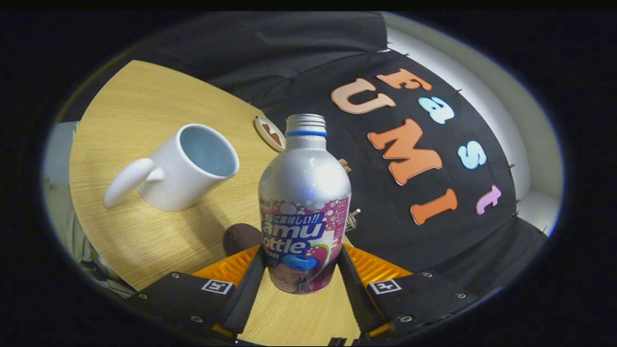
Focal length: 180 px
* **the silver aluminium bottle compared to the small metal clip, nearer:** the silver aluminium bottle
* **the silver aluminium bottle aperture needed:** 2.4 inches
* **less depth (the white mug vs the small round coaster):** the white mug
* **distance the silver aluminium bottle at pixel (304, 190) to the small metal clip at pixel (352, 218):** 23.7 inches
